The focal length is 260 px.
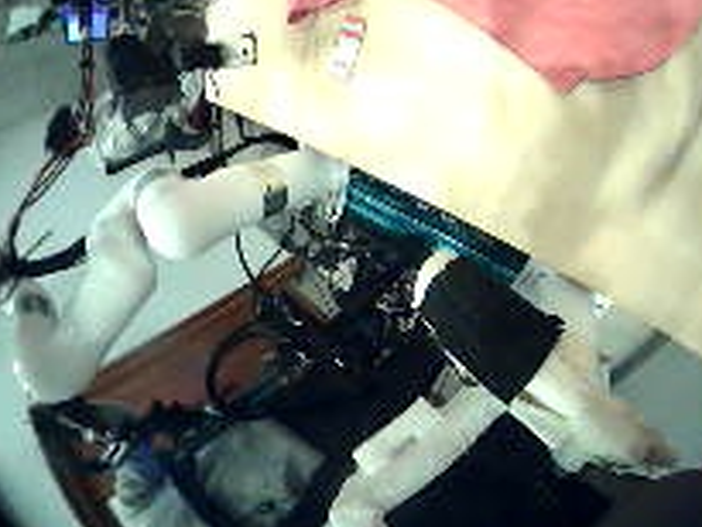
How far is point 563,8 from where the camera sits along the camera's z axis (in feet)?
0.356

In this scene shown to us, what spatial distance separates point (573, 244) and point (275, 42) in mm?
548

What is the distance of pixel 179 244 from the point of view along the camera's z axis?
10.91 inches

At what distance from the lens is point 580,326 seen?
21.2 centimetres

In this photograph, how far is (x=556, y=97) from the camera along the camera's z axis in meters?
0.170

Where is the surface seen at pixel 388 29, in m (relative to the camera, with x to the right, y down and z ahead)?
(0.044, -0.280, 0.228)

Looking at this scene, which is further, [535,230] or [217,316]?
[217,316]

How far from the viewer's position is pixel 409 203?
41.6 cm

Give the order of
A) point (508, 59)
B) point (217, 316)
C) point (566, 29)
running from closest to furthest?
1. point (566, 29)
2. point (508, 59)
3. point (217, 316)

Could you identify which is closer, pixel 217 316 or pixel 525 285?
pixel 525 285

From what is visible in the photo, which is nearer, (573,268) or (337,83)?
(573,268)

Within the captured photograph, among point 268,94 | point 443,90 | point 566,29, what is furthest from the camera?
point 268,94

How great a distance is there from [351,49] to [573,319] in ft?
1.411

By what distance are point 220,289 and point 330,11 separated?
1.632 metres

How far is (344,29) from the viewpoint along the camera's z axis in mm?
257

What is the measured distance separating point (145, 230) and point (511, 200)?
44.1 centimetres

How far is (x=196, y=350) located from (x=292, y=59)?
1.543m

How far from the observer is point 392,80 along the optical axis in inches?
10.42

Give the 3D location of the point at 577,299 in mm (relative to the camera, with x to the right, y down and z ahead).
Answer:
(257, 56, 239)

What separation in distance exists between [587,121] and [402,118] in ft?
0.701

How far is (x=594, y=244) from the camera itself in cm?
21.8

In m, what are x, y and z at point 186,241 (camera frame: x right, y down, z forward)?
(-0.197, -0.018, 0.281)

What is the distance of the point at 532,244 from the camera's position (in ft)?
0.872
